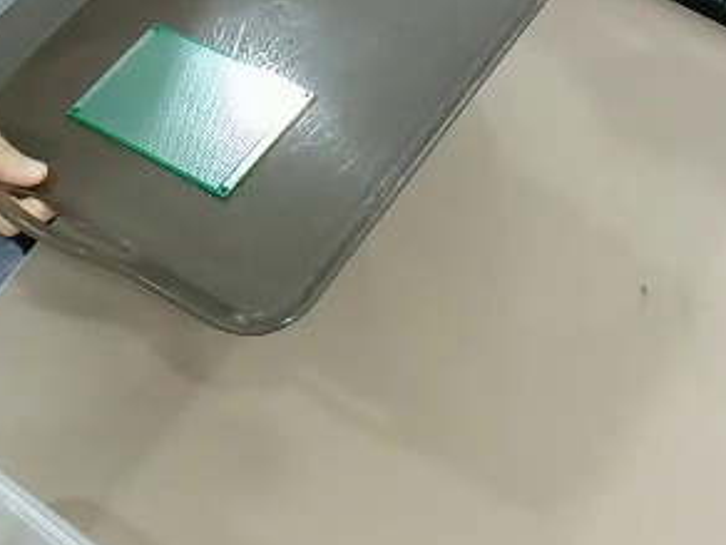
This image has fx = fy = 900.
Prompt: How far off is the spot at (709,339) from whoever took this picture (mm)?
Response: Maybe 610 mm.

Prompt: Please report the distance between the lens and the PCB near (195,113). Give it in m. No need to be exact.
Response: It's 0.51 m away.

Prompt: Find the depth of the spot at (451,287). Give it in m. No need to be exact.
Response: The camera is 0.63 m from the spot at (451,287).

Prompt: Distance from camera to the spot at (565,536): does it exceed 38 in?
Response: No

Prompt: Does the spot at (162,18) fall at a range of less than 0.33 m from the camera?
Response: No

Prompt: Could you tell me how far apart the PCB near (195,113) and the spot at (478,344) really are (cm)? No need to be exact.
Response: 25 cm or so.

